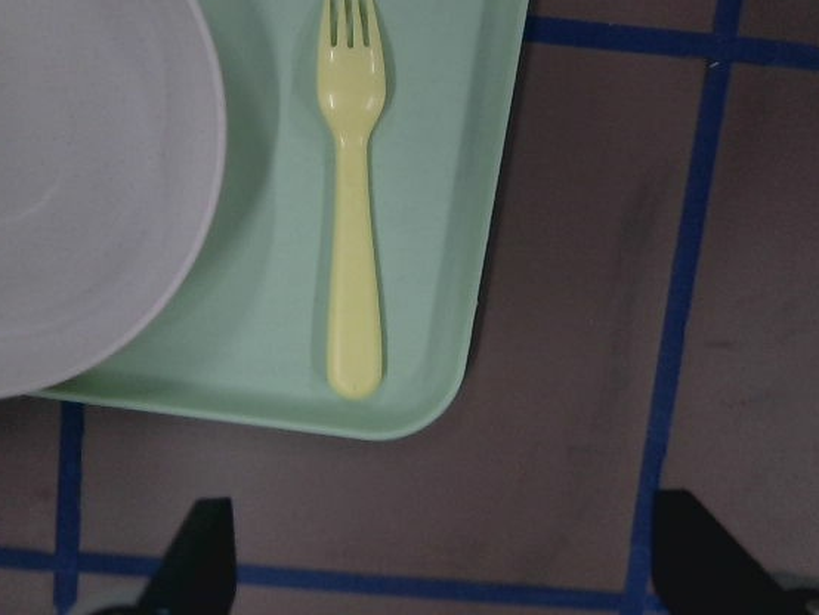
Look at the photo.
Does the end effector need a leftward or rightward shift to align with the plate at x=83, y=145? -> left
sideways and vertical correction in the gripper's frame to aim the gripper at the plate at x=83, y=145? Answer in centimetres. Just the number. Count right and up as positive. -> -13.1, 9.2
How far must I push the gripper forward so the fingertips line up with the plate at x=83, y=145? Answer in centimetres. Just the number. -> 11.5
